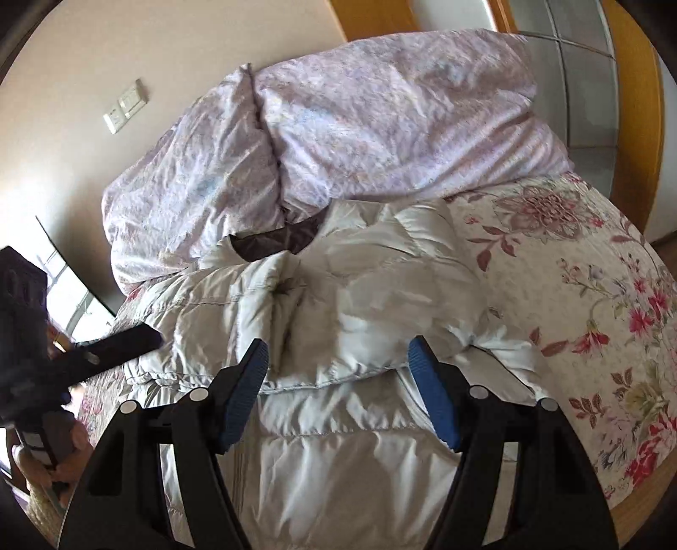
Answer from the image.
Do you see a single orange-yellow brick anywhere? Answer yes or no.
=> no
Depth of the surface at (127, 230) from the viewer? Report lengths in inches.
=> 21.4 inches
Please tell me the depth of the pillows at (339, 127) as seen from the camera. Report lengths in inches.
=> 14.9 inches
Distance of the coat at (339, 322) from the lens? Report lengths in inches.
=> 8.7 inches
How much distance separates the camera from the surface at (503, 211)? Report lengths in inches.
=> 13.0 inches
